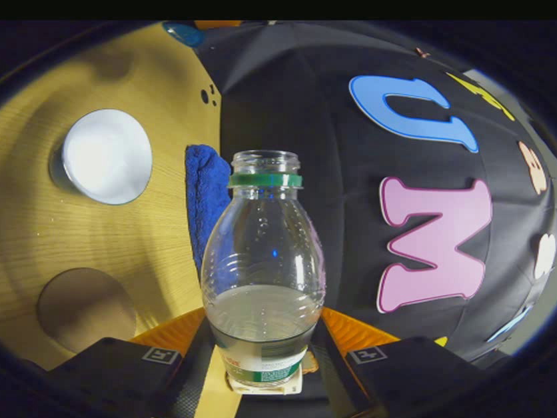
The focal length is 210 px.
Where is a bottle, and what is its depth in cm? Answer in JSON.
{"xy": [263, 259], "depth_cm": 9.0}
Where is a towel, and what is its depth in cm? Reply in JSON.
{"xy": [206, 169], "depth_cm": 33.9}
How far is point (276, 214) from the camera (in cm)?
9.4
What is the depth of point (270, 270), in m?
0.09
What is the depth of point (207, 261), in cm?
9.9
